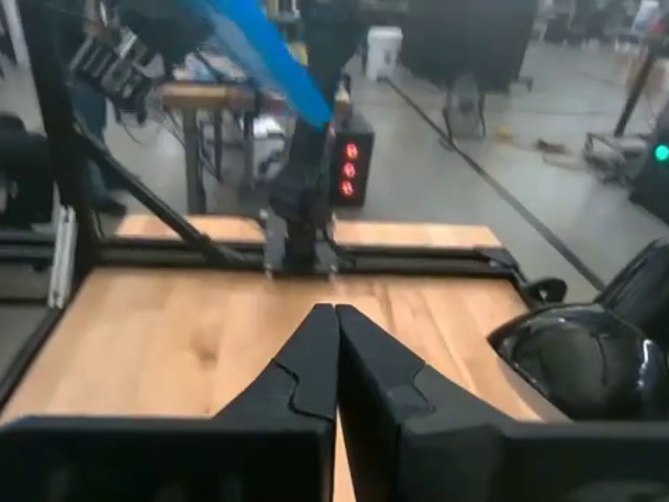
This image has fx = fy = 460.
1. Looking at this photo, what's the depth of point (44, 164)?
The depth is 1637 millimeters.
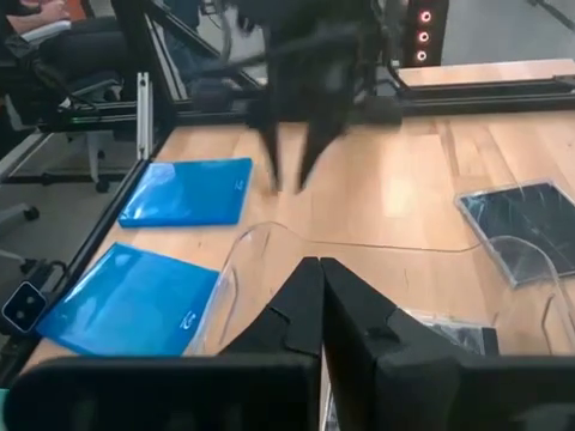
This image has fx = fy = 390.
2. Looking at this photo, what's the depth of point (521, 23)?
The depth is 2958 millimeters.
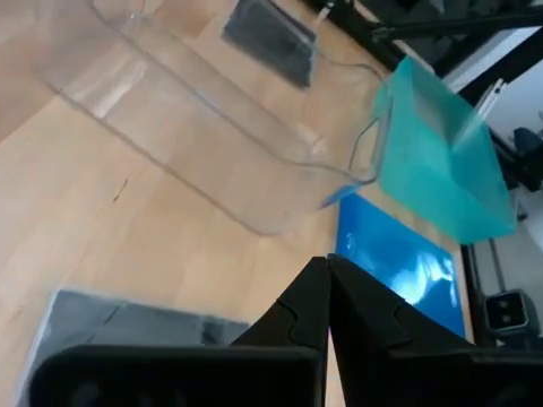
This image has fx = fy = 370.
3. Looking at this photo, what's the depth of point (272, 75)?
The depth is 454 millimeters.
